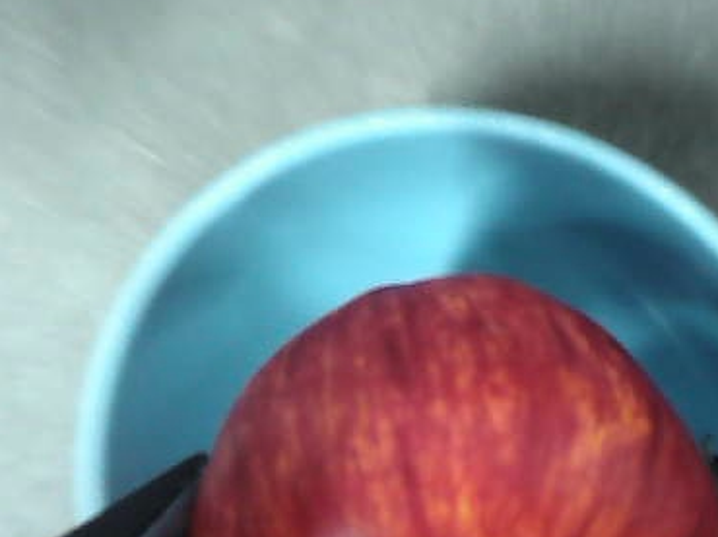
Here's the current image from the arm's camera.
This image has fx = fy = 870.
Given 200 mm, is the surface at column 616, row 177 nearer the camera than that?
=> Yes
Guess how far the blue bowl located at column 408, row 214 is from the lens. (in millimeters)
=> 174 mm
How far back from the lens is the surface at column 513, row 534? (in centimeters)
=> 8.9 cm
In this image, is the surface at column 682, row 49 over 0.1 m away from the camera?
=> Yes
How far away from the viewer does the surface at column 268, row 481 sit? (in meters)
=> 0.096 m
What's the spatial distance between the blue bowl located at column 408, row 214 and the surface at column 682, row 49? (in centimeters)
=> 6.3 cm
